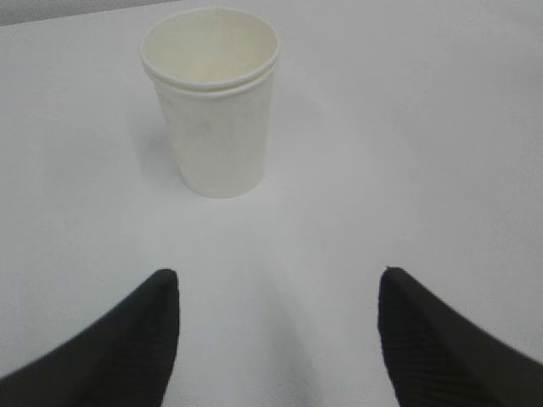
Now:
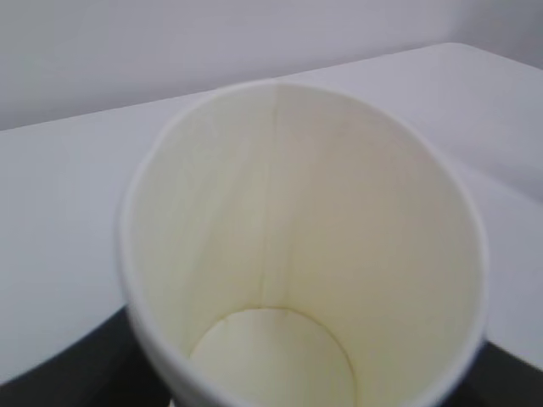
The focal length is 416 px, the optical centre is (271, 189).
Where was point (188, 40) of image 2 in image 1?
out of view
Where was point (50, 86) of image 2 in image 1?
out of view
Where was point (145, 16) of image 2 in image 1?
out of view
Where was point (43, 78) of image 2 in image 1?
out of view
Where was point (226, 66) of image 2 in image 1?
out of view
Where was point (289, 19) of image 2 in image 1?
out of view
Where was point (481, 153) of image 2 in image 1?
out of view
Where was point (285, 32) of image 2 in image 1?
out of view
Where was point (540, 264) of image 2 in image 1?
out of view
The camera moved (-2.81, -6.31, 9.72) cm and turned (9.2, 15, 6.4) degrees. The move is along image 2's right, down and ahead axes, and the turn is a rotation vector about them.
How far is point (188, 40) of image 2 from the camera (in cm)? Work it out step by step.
Match in image 1: out of view, so can't triangulate
Depth by eye ≈ 40.4 cm
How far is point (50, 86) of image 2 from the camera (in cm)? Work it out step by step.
Match in image 1: out of view, so can't triangulate
Depth by eye ≈ 35.2 cm
